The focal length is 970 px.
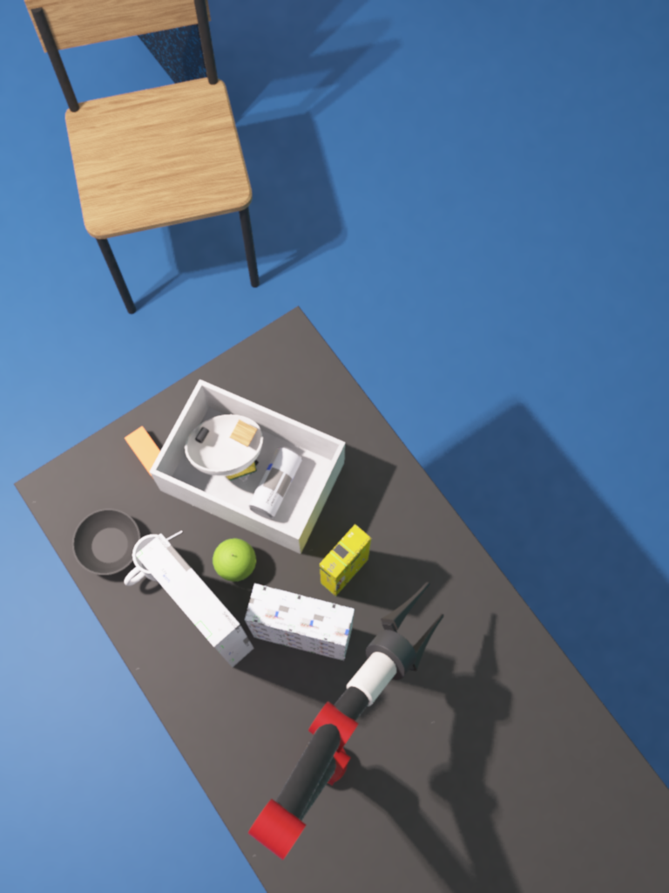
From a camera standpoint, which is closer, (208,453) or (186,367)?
(208,453)

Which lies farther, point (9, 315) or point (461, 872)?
point (9, 315)

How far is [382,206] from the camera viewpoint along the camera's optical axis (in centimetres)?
305.6

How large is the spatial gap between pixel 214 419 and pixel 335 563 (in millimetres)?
399

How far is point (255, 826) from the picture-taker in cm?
129.0

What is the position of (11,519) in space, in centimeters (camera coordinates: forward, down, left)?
(272.5, 20.3, 90.3)

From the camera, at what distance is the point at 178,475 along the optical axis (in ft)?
6.219

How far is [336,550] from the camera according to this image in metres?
1.674

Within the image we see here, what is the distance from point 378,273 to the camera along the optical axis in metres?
2.979

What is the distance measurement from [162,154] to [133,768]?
5.255 ft

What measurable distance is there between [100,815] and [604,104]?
2.625m

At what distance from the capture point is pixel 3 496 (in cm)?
274.7

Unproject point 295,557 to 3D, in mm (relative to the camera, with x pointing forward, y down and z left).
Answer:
(1846, 210, 73)

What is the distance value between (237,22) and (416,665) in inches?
97.76

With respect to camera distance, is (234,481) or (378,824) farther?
(234,481)

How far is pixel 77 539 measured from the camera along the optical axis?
1.830 metres

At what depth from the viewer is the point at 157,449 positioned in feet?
6.192
